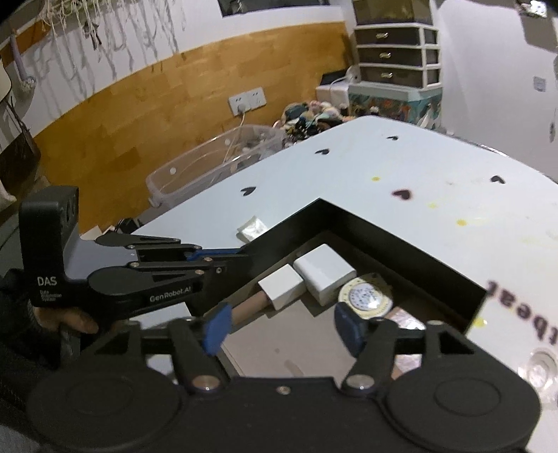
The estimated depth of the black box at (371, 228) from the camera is 238 millimetres.
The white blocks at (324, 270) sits 258 millimetres from the camera.
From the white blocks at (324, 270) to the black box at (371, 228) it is 63 millimetres.
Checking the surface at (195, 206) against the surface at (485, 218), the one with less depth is the surface at (485, 218).
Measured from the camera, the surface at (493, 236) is 261 millimetres away.
